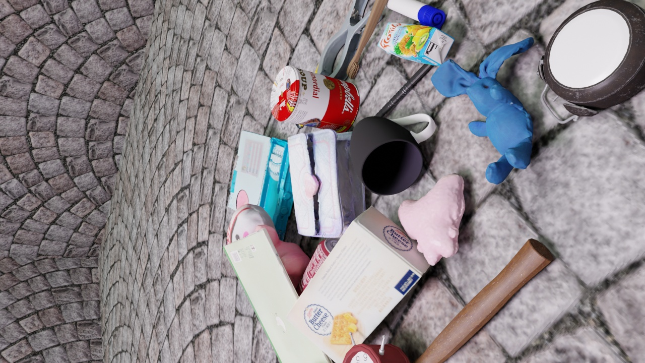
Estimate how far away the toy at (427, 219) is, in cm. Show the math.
Opposite edges: (435, 184), (434, 265)
Physical size ≈ 9.4 cm
Size in the image = √((435 − 434)² + (265 − 184)²) = 81 px
Focal length ≈ 460 px
Depth = focal length × physical size / size in the image = 460 × 9.4 / 81 = 53.4 cm
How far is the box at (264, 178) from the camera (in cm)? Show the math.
Opposite edges: (241, 131), (283, 239)
Physical size ≈ 23.6 cm
Size in the image = √((283 − 241)² + (239 − 131)²) = 116 px
Depth = focal length × physical size / size in the image = 460 × 23.6 / 116 = 93.6 cm
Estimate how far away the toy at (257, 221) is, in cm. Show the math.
Opposite edges: (233, 214), (300, 281)
Physical size ≈ 16.7 cm
Size in the image = √((300 − 233)² + (281 − 214)²) = 95 px
Depth = focal length × physical size / size in the image = 460 × 16.7 / 95 = 80.9 cm
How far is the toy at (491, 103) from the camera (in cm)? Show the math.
Opposite edges: (498, 48), (498, 184)
Physical size ≈ 13.9 cm
Size in the image = 184 − 48 = 136 px
Depth = focal length × physical size / size in the image = 460 × 13.9 / 136 = 47.0 cm
